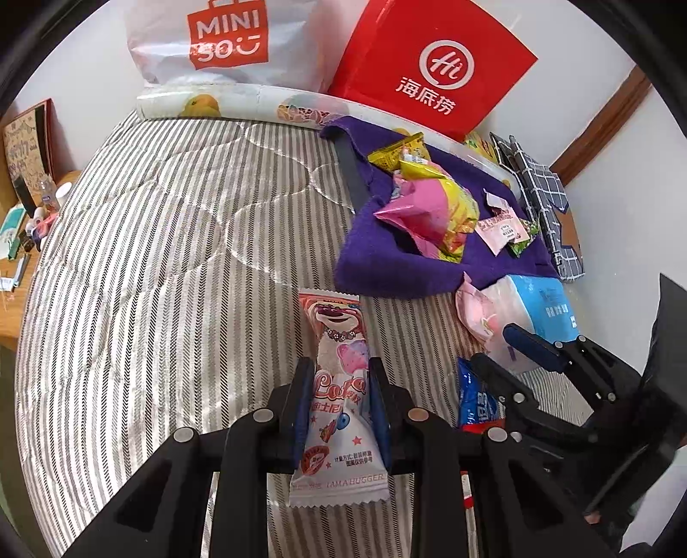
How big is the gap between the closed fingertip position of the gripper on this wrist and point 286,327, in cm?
5.2

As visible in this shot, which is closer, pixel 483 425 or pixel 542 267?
pixel 483 425

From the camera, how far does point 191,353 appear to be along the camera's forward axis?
136 millimetres

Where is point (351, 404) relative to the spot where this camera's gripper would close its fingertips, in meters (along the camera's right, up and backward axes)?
(0.005, -0.006, 0.035)

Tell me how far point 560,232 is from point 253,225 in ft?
2.086

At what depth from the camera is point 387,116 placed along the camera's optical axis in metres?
0.274

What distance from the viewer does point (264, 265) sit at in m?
0.181

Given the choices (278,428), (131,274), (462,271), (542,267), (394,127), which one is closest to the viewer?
(278,428)

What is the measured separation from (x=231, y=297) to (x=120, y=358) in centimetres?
8.6

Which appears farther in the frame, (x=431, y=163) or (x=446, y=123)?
(x=446, y=123)

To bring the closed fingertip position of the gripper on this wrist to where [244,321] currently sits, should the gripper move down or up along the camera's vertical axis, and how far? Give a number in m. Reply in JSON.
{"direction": "up", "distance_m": 0.020}

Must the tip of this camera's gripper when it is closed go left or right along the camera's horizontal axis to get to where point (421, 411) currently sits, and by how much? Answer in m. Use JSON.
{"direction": "right", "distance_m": 0.027}

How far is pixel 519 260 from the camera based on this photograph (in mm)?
325

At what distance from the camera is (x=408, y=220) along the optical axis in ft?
0.554

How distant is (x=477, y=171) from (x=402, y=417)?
419 millimetres

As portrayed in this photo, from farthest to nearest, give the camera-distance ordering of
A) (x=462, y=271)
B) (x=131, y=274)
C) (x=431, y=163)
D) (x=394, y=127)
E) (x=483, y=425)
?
(x=394, y=127) → (x=431, y=163) → (x=462, y=271) → (x=483, y=425) → (x=131, y=274)

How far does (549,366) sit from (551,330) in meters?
0.066

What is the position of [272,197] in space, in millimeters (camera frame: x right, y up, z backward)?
(-58, 88, -212)

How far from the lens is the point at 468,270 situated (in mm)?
204

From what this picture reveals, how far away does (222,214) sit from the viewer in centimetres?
18.6

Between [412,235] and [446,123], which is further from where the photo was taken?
[446,123]

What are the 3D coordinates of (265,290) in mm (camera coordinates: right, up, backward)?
(-50, 6, -173)

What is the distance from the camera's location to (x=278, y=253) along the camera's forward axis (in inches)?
7.43

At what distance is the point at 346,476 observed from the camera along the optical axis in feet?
0.243

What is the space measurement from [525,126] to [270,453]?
76.4 cm

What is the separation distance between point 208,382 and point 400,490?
14.2cm

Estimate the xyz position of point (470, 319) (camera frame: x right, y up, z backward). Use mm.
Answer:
(114, -18, -210)
